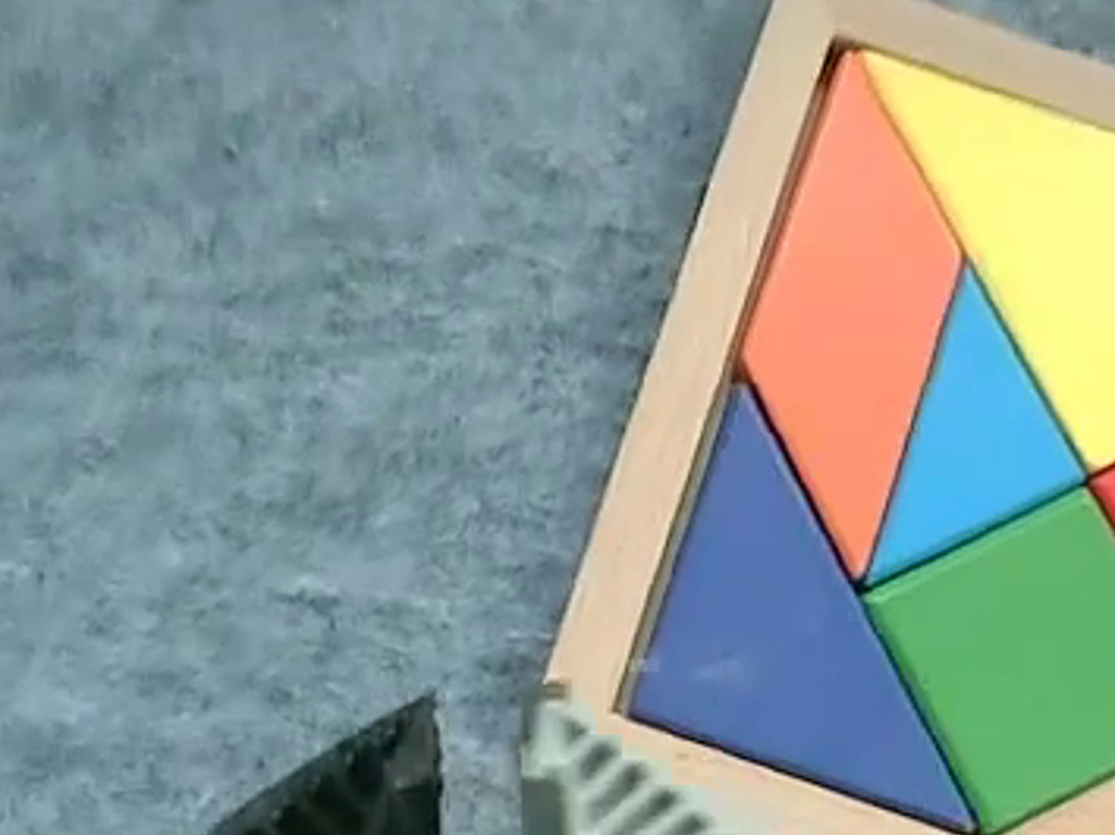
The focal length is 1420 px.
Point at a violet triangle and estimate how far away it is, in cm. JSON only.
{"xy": [789, 632], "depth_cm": 19.0}
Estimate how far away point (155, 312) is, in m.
0.203
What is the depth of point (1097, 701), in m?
0.188
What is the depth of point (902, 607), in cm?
18.9
